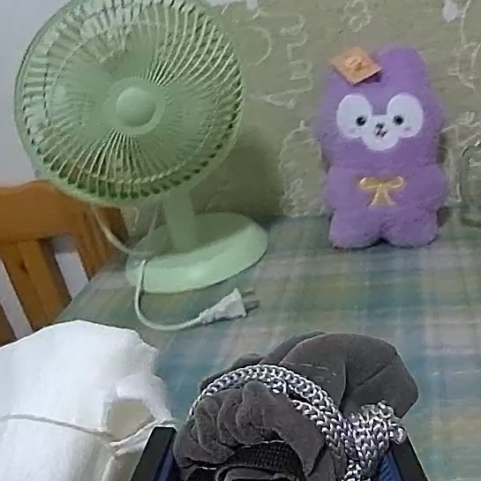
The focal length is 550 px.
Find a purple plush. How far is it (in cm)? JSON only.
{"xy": [377, 130], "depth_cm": 53.9}
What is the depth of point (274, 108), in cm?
63.3
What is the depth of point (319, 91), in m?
0.61
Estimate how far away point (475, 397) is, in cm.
36.9
